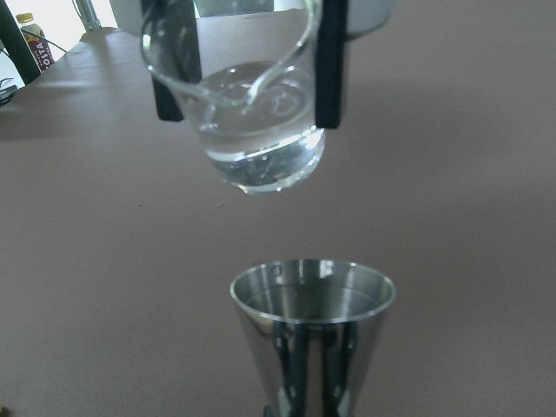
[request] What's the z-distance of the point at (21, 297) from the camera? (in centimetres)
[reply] 37.1 centimetres.
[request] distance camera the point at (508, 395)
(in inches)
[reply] 10.3 inches.
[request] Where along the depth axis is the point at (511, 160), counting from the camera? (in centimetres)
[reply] 45.6 centimetres.
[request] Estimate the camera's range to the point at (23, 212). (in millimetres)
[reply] 474 millimetres.
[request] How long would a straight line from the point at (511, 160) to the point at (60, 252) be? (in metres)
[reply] 0.499 metres.
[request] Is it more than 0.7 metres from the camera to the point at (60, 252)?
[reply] No.
